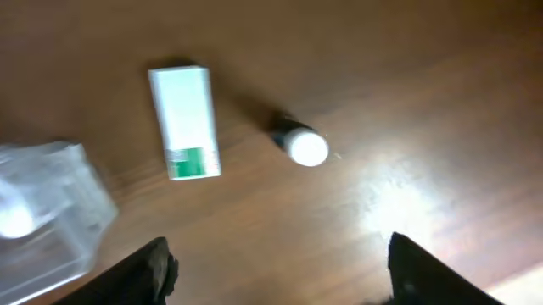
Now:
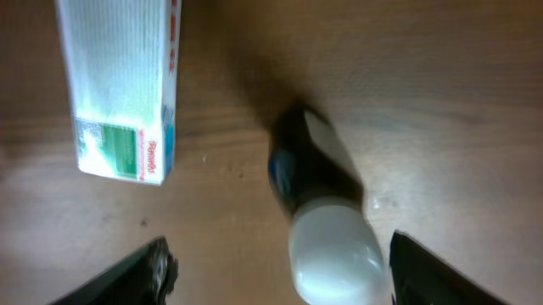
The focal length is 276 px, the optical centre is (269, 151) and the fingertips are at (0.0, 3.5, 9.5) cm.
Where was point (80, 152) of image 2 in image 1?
[173, 168]
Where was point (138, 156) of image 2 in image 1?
[204, 161]
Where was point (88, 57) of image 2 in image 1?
[173, 114]
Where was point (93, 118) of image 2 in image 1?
[179, 147]
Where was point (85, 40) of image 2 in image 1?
[171, 105]
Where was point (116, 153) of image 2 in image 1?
[192, 163]
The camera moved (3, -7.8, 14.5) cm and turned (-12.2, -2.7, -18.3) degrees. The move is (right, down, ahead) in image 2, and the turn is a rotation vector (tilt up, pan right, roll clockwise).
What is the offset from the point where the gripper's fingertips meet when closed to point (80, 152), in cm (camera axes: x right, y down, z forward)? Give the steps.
Match in image 1: (173, 168)
Lens distortion: small
Without the rotation = (173, 168) rotated by (12.2, 2.7, 18.3) degrees = (194, 81)
Parallax in x = 194 - 80 = 114 px
Pixels from centre = 194 - 269 = -75 px
Depth = (focal length * move right - pixels from centre * move ahead) / parallax = (276 * 3 - (-75) * 14.5) / 114 = (828 - (-1087.5)) / 114 = 1915.5 / 114 = 16.8 cm
Right of the camera = (x - centre x) * depth / focal length = (80 - 269) * 16.8 / 276 = -11.5 cm
Down from the camera = (y - centre y) * depth / focal length = (152 - 151) * 16.8 / 276 = 0.1 cm
From the fingertips = (right, down, depth) - fingertips = (-11.5, 0.1, 16.8) - (0.0, 3.5, 9.5) = (-11.5, -3.4, 7.3) cm
Is that point where the fingertips would close? no
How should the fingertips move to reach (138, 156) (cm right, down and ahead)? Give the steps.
Match in image 1: (204, 161)
Lens distortion: small
Without the rotation = (204, 161) rotated by (12.2, 2.7, 18.3) degrees = (226, 84)
Parallax in x = 226 - 138 = 88 px
Pixels from centre = 226 - 269 = -43 px
Depth = (focal length * move right - pixels from centre * move ahead) / parallax = (276 * 3 - (-43) * 14.5) / 88 = (828 - (-623.5)) / 88 = 1451.5 / 88 = 16.5 cm
Right of the camera = (x - centre x) * depth / focal length = (138 - 269) * 16.5 / 276 = -7.8 cm
Down from the camera = (y - centre y) * depth / focal length = (156 - 151) * 16.5 / 276 = 0.3 cm
From the fingertips = (right, down, depth) - fingertips = (-7.8, 0.3, 16.5) - (0.0, 3.5, 9.5) = (-7.8, -3.2, 7.0) cm
Is that point where the fingertips would close? no
